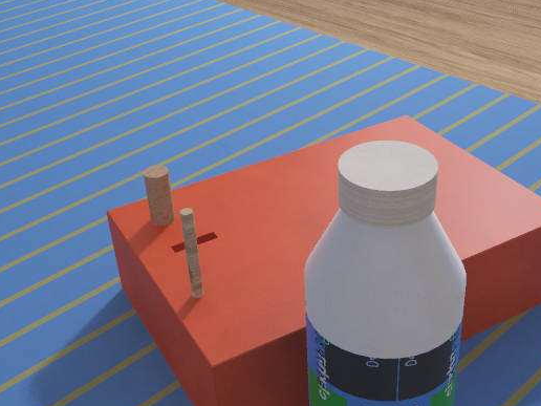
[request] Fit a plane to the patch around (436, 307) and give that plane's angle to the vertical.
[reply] 27°
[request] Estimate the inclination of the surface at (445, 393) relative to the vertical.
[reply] 0°
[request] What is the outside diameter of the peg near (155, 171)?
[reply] 1 cm
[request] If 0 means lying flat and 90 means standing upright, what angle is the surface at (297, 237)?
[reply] 0°
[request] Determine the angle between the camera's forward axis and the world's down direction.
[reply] 57°
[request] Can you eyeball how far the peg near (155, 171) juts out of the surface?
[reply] 3 cm
